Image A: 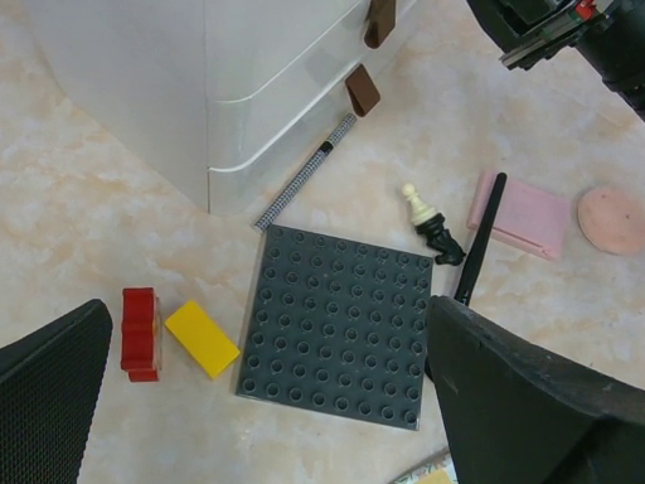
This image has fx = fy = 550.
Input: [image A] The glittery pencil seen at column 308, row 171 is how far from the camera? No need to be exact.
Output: 0.43 meters
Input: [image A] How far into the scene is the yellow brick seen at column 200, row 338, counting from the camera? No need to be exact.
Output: 0.36 meters
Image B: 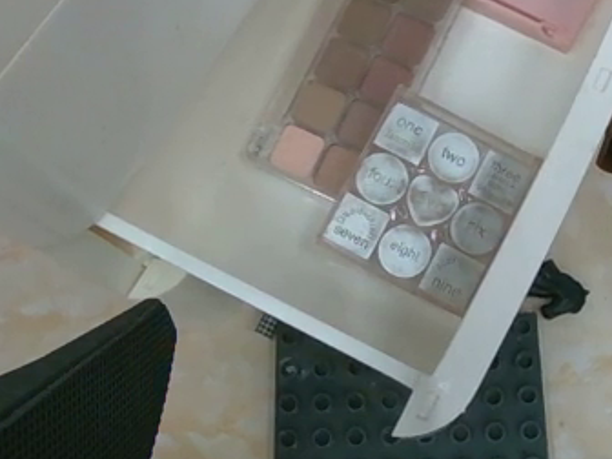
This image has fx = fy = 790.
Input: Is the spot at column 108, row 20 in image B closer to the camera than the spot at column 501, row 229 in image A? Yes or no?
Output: Yes
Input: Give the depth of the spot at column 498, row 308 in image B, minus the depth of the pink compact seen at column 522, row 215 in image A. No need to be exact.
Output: -0.21 meters
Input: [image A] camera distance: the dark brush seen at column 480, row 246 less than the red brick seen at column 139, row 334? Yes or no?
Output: No
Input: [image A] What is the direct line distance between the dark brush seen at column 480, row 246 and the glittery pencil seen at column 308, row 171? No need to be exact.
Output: 0.14 meters
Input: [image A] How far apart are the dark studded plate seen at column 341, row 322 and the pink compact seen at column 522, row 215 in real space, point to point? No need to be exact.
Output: 0.17 meters
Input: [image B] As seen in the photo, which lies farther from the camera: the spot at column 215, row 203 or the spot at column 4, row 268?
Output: The spot at column 4, row 268
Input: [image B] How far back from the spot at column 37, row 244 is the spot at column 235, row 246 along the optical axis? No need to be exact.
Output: 0.06 meters
